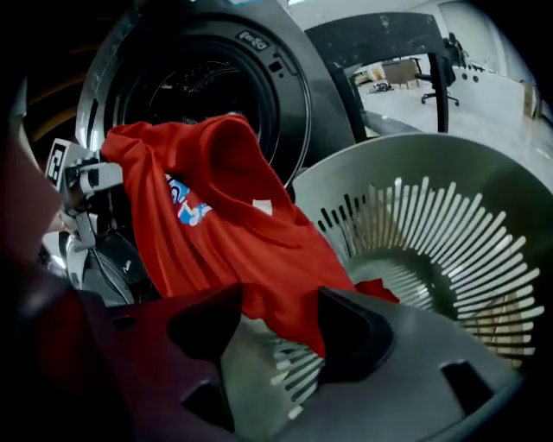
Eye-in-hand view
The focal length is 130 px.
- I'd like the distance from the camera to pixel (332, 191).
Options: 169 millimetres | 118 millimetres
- 169 millimetres
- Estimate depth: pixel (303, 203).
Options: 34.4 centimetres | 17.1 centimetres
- 17.1 centimetres
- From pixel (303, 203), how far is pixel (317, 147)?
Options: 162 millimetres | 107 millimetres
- 162 millimetres
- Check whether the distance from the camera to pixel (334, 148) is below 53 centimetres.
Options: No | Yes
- Yes
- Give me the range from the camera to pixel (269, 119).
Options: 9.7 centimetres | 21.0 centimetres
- 21.0 centimetres
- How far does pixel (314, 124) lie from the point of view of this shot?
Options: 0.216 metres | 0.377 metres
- 0.216 metres
